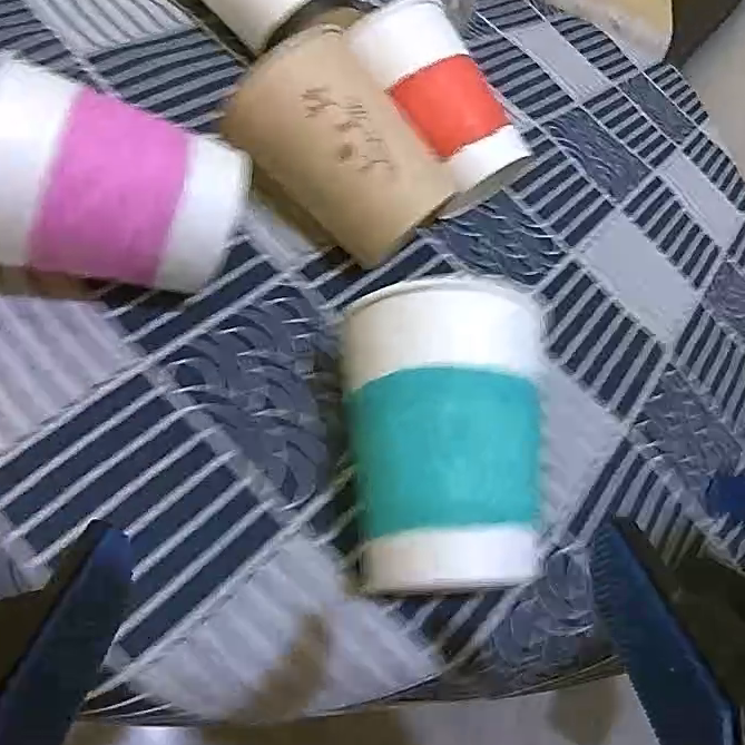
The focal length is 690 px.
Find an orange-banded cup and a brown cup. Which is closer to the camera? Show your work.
Orange-banded cup: pixel (408, 42), depth ≈ 29.1 cm
Brown cup: pixel (309, 114), depth ≈ 25.3 cm
Depths: 25.3 < 29.1
Closer: brown cup
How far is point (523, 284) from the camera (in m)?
0.34
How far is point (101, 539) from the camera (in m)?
0.10
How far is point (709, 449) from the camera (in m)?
0.33
